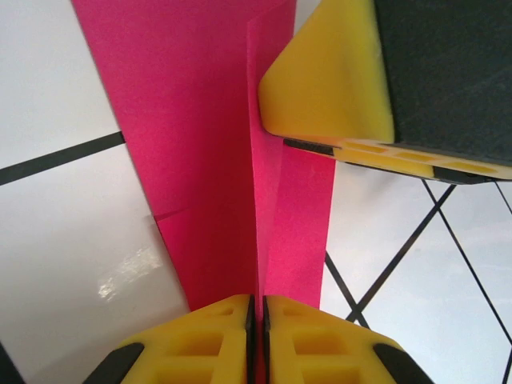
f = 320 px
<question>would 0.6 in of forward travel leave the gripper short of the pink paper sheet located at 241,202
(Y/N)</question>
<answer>Y</answer>
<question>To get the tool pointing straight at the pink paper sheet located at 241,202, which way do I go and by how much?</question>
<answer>0.2 in left, 0.8 in up</answer>
